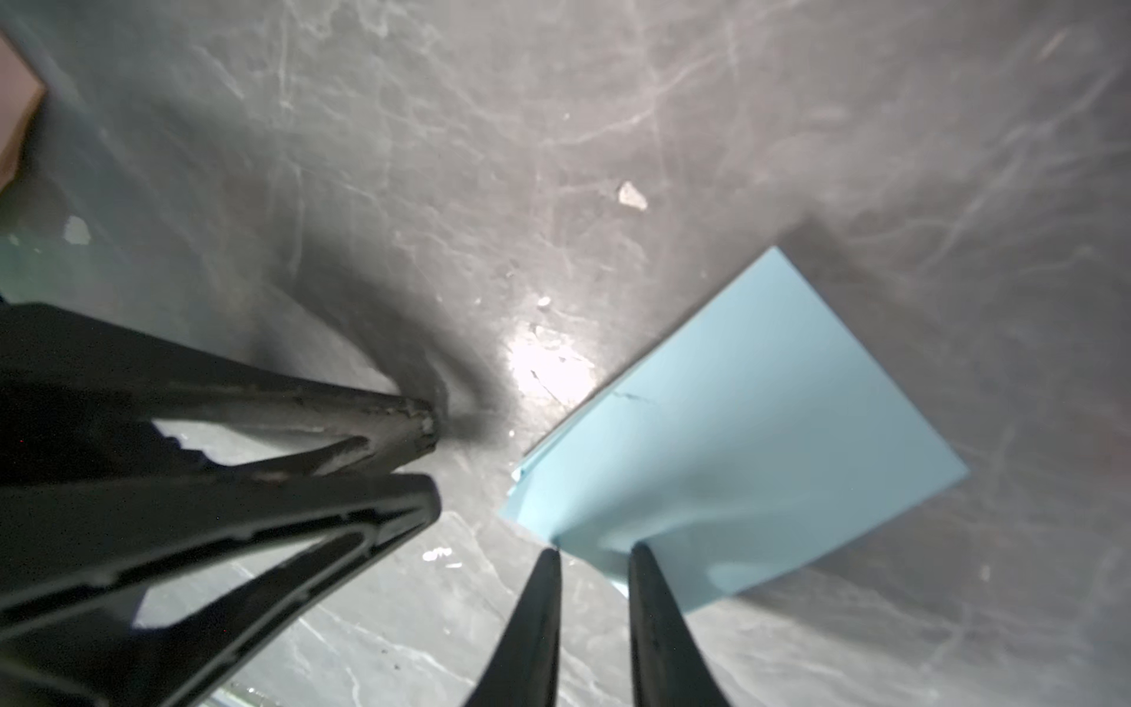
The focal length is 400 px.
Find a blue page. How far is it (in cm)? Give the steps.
Location: (756, 445)
Opposite edges: (610, 578), (872, 358)
Apparent size = √((872 − 610)² + (578 − 358)²) = 342 px
True size ≈ 7.6 cm
Depth = focal length × true size / apparent size = 400 × 7.6 / 342 = 8.9 cm
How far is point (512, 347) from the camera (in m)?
0.094
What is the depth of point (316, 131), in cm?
9.2
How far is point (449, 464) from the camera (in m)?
0.110
